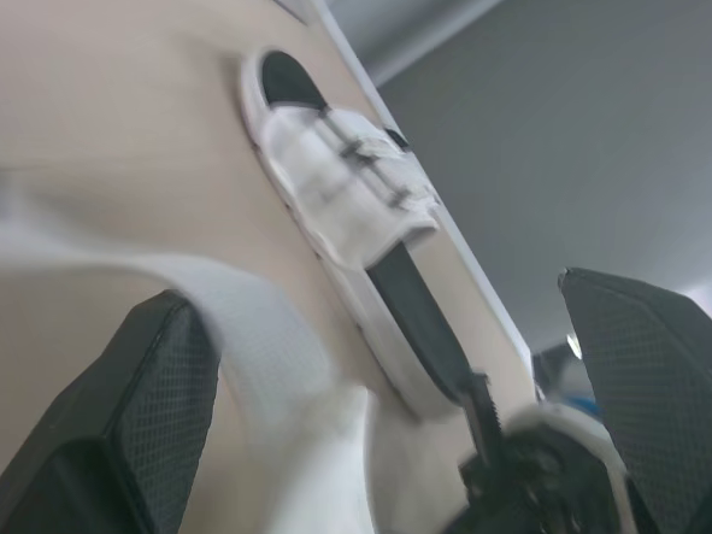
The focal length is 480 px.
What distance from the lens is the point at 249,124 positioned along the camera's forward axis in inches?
11.34

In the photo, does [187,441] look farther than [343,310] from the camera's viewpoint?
No

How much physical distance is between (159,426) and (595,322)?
76 millimetres

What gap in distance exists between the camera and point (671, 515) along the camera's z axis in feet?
0.223

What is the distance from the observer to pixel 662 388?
6.7cm

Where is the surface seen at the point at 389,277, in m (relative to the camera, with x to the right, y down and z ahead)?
(0.022, 0.007, 0.302)

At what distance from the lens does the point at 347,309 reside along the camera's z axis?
29.8 centimetres

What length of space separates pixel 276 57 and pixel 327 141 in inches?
3.26

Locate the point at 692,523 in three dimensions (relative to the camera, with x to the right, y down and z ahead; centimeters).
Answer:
(4.6, 3.5, 6.4)

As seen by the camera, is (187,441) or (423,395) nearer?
(187,441)

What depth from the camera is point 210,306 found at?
0.090 meters

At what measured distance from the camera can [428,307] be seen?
33.5 centimetres

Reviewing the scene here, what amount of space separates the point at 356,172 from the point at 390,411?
145 mm

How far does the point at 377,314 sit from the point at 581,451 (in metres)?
0.131

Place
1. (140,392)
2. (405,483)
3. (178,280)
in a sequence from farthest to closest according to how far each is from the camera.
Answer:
(405,483)
(178,280)
(140,392)

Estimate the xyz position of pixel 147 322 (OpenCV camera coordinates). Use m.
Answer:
(-0.032, 0.008, 0.073)

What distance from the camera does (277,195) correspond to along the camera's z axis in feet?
0.974

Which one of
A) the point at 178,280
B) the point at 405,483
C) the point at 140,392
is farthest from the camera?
the point at 405,483

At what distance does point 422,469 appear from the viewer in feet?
0.943

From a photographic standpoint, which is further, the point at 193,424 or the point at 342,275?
the point at 342,275

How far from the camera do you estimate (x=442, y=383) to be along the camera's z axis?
0.286 m

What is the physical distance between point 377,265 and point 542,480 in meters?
0.146

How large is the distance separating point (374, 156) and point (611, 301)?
0.221 meters
